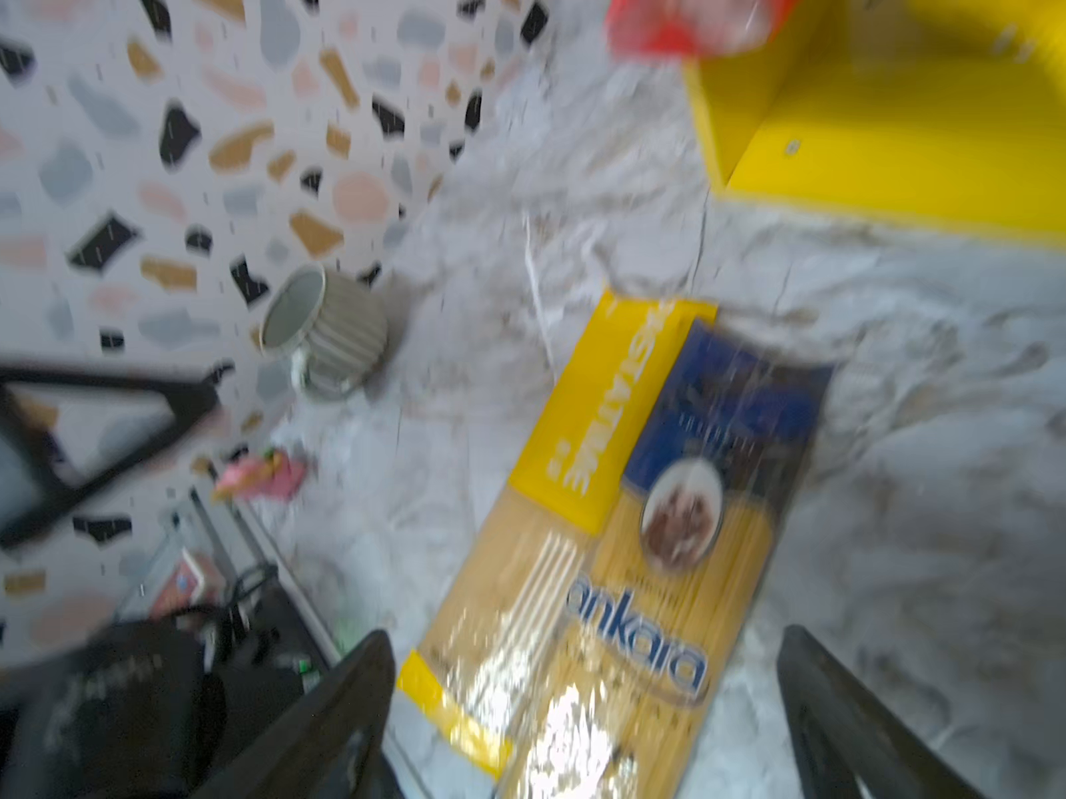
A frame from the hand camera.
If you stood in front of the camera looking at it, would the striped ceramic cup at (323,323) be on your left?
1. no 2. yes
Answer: 1
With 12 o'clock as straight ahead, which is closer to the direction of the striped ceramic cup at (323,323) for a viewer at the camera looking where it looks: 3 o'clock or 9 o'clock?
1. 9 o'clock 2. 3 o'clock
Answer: 1
